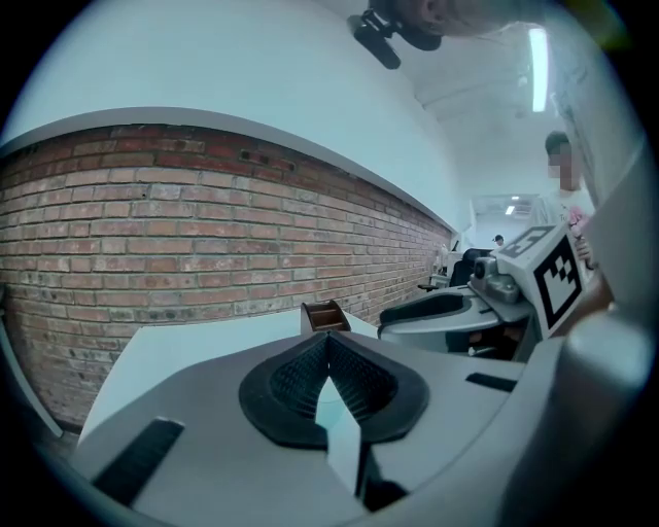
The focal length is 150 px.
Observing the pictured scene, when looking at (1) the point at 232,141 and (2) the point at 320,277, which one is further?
(2) the point at 320,277

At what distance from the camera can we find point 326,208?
716 mm

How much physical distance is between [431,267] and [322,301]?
65.13 inches

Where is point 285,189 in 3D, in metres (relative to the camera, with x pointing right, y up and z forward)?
(-0.168, 0.282, 0.590)

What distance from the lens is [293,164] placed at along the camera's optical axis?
1.948 feet

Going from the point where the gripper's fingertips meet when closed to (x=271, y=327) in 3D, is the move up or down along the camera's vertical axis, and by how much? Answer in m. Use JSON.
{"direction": "down", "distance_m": 0.187}

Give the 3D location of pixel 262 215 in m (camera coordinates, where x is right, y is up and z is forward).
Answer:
(-0.244, 0.163, 0.547)

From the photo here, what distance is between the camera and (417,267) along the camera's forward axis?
4.661 feet

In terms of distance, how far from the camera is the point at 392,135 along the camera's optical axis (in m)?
0.791

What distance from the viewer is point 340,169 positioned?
0.741 metres

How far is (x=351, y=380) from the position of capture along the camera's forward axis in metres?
0.075

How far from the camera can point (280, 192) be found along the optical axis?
57.8 centimetres

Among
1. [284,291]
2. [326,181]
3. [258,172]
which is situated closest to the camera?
[258,172]

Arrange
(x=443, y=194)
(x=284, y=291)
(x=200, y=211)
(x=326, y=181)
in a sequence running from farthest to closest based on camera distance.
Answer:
1. (x=443, y=194)
2. (x=326, y=181)
3. (x=284, y=291)
4. (x=200, y=211)

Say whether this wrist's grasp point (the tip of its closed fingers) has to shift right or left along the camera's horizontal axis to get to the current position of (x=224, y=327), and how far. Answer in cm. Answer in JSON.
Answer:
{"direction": "left", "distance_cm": 35.5}

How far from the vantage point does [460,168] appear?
7.260ft

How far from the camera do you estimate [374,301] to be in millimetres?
1014

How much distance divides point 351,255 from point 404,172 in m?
0.668

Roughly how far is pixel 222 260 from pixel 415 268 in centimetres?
153.0

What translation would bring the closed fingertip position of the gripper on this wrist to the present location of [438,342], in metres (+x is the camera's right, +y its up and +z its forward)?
(0.071, -0.006, -0.022)

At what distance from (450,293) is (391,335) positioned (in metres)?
0.099

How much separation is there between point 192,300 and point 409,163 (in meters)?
1.427

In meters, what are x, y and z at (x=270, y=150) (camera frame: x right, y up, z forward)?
(-0.226, 0.434, 0.526)

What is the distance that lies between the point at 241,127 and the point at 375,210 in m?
0.820

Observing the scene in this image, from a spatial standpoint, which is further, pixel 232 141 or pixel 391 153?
pixel 391 153

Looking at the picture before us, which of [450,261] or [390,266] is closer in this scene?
[390,266]

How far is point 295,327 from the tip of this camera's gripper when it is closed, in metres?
0.462
